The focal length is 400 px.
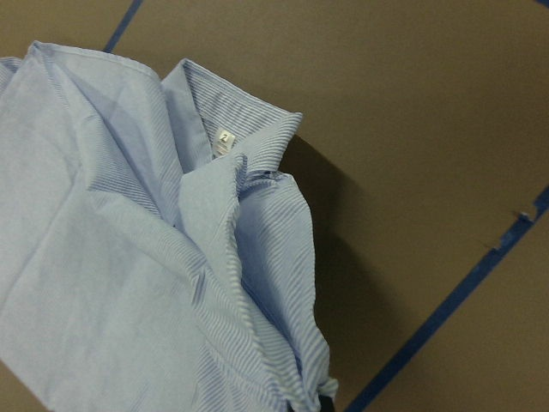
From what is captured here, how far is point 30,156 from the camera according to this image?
1.238 ft

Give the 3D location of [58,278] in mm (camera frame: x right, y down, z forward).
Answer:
(-198, 67, 362)

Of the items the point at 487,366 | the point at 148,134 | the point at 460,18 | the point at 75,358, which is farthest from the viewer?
the point at 75,358

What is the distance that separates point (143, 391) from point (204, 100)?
0.808 ft

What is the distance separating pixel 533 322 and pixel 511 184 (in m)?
0.094

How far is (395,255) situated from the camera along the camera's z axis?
0.296 meters

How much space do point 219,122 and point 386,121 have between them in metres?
0.137

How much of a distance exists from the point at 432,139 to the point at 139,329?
277mm

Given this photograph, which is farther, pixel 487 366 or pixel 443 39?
pixel 443 39

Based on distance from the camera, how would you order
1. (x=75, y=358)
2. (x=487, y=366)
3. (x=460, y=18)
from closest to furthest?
(x=487, y=366)
(x=460, y=18)
(x=75, y=358)

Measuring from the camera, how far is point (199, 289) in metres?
0.236

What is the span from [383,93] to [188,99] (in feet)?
0.533

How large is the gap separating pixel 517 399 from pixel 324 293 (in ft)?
0.477

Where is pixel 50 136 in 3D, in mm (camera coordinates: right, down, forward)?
(-214, -65, 377)

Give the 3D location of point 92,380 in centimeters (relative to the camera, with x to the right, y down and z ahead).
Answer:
(-16.0, 15.4, 34.6)

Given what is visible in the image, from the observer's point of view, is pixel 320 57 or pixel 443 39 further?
pixel 320 57

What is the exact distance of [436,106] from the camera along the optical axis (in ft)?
0.965

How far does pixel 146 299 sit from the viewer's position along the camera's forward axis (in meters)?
0.327

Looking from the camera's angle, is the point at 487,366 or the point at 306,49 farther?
the point at 306,49

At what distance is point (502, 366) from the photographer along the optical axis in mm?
268

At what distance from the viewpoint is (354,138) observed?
0.312 meters

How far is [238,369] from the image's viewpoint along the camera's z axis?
185mm

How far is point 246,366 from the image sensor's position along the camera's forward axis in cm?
17.8
